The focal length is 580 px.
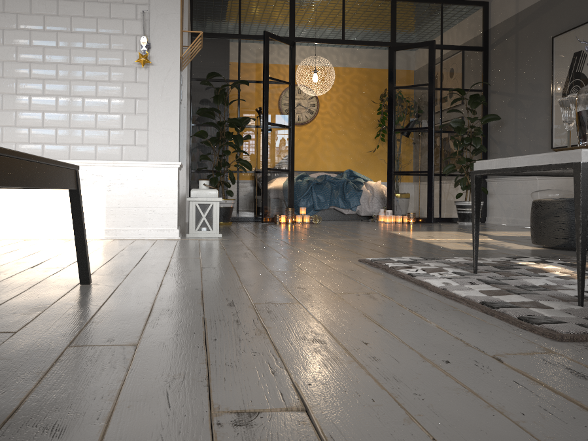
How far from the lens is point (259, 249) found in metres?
3.73

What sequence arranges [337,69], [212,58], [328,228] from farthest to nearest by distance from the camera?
[337,69], [212,58], [328,228]

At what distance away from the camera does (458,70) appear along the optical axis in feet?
25.4

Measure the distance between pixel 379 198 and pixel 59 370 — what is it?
279 inches

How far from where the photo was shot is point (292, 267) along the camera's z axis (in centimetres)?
285

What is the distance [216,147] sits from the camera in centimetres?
725

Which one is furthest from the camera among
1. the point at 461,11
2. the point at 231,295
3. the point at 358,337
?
the point at 461,11

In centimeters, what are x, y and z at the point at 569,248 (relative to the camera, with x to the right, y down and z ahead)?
(185, 19, 393)

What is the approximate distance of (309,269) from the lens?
108 inches

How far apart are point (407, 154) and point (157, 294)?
19.3ft

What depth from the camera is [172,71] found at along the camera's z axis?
173 inches

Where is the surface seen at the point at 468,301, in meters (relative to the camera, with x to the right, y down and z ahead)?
(0.57, 0.26, 1.91)

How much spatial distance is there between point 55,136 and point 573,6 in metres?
5.29

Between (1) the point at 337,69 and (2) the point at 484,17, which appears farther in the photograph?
(1) the point at 337,69

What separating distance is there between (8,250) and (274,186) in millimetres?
3950

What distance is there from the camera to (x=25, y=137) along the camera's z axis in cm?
423

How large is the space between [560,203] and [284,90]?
4.11 metres

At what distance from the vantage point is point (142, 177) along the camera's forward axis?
4411mm

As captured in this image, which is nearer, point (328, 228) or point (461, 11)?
point (328, 228)

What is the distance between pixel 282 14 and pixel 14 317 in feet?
21.0

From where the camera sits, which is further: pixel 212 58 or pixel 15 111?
pixel 212 58

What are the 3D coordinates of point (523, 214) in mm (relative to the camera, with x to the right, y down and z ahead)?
(2760, -70, 7015)

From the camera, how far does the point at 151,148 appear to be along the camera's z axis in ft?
14.4
